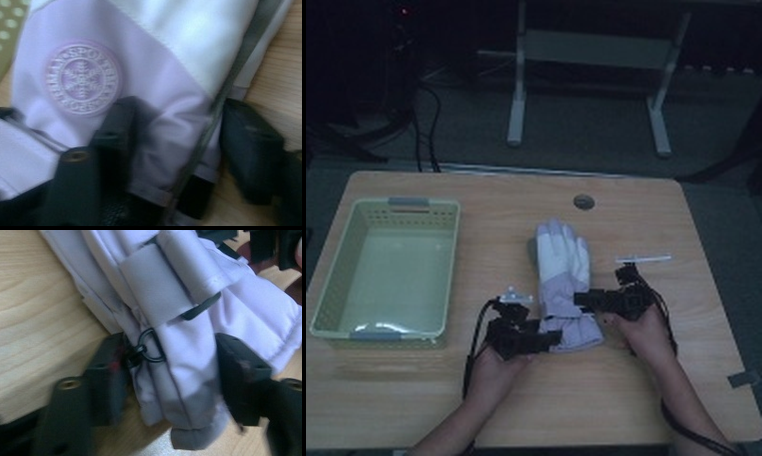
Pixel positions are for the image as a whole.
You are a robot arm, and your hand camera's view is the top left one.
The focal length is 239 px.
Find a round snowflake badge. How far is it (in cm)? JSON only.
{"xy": [82, 80], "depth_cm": 10.0}
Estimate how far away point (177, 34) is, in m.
0.096
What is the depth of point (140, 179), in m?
0.089
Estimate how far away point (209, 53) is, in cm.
9.0
